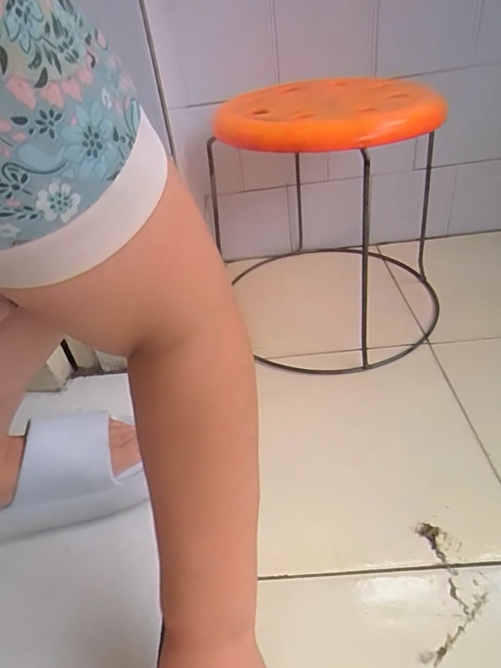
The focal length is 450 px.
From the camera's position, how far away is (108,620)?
0.387 meters

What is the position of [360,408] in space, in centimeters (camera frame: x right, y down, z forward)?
(13.4, 9.1, 55.5)

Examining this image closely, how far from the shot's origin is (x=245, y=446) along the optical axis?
261mm

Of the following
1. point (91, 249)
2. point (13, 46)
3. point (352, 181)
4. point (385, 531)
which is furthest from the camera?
point (352, 181)

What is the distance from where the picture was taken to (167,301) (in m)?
0.213

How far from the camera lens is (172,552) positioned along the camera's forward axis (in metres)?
0.271

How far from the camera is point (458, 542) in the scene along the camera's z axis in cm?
42.0

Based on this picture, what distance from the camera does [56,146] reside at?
0.161m

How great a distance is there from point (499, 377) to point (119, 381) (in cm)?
54.4

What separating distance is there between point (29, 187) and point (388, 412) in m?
0.476

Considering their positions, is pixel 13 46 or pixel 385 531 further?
pixel 385 531

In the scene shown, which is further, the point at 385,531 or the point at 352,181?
the point at 352,181

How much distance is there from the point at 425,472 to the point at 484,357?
9.76 inches

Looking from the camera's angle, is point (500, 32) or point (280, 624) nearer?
point (280, 624)

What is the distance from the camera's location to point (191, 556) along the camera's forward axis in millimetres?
266

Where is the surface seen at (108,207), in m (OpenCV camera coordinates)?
(-0.058, -0.051, 0.184)

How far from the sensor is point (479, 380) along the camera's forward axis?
25.62 inches

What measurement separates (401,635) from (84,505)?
12.24 inches

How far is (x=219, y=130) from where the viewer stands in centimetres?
52.3

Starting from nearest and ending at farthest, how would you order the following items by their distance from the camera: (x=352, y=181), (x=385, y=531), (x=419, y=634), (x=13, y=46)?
1. (x=13, y=46)
2. (x=419, y=634)
3. (x=385, y=531)
4. (x=352, y=181)

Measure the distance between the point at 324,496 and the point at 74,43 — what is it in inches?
17.07

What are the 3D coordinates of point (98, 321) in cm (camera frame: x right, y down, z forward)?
(-7.2, -0.6, 21.4)

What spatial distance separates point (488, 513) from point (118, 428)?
39.1cm
